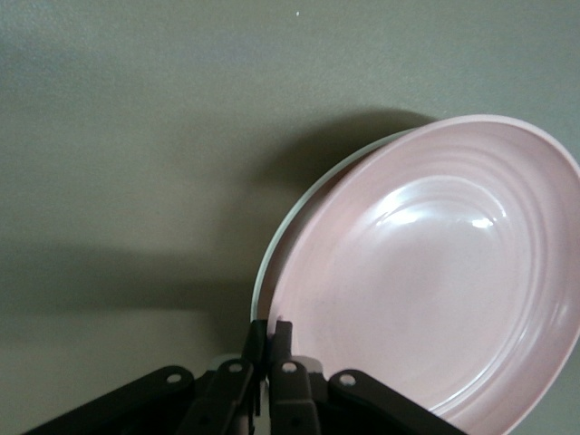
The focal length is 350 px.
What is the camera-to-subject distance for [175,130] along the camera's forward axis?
0.523 ft

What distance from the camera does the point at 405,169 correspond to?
0.159m

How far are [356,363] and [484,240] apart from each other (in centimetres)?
9.4

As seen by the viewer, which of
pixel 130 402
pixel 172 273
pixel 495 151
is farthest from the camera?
pixel 172 273

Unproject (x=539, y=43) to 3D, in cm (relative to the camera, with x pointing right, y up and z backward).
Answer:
(13.1, 9.5, -18.6)

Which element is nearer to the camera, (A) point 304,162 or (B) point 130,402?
(B) point 130,402

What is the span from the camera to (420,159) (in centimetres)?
15.6

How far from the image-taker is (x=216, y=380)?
110 millimetres

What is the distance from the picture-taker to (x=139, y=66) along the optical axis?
0.148 metres

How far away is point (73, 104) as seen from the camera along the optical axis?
5.78 inches

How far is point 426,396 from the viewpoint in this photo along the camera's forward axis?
19.9cm

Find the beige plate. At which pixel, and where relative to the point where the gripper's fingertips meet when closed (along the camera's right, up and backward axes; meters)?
(261, 290), offset (-0.005, 0.029, -0.003)

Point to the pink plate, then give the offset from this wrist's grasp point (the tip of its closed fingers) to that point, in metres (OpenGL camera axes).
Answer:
[426, 273], offset (0.081, 0.035, -0.021)

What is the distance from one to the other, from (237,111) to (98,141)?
63mm

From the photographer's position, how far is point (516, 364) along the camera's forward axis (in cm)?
20.2

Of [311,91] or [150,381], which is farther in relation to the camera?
[311,91]

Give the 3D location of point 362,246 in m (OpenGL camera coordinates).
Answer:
(0.034, -0.012, -0.172)

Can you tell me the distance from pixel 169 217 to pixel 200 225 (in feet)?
0.051

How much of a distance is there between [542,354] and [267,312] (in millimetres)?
162
